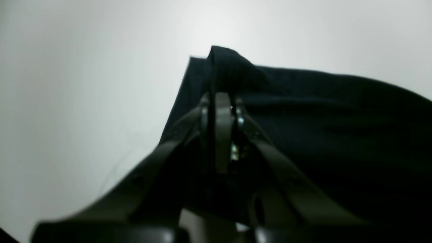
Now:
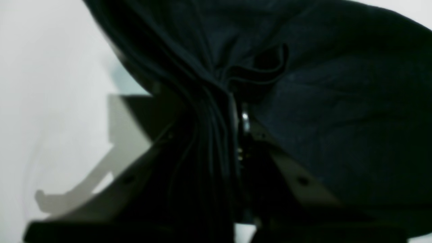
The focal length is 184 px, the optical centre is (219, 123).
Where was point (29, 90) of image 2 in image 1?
[51, 46]
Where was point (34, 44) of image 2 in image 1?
[62, 27]
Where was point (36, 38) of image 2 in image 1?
[65, 24]
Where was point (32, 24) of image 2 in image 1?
[65, 18]
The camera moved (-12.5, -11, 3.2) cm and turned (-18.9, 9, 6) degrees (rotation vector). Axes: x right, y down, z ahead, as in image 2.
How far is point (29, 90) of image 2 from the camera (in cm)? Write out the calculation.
Match in image 1: (51, 46)
Lens distortion: too large to triangulate
Estimated depth ≈ 11.5 cm
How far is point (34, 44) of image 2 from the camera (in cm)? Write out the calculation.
Match in image 1: (62, 27)
Lens distortion: too large to triangulate
Estimated depth ≈ 11.2 cm
